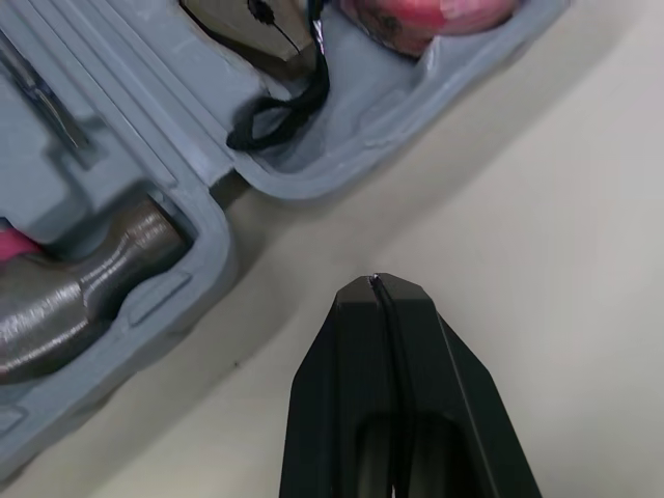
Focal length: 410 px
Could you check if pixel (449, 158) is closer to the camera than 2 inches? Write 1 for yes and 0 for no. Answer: 0
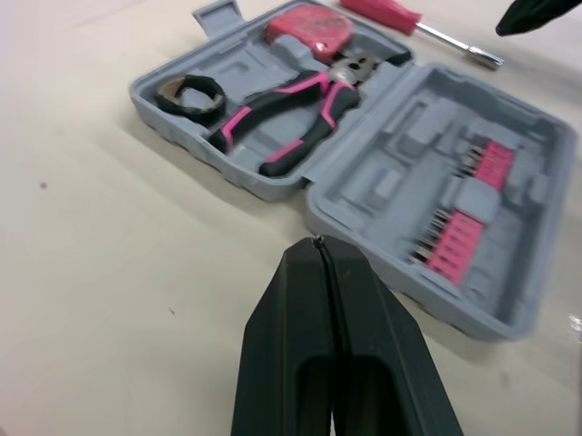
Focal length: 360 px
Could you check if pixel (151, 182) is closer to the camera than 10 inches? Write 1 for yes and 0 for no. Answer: 1
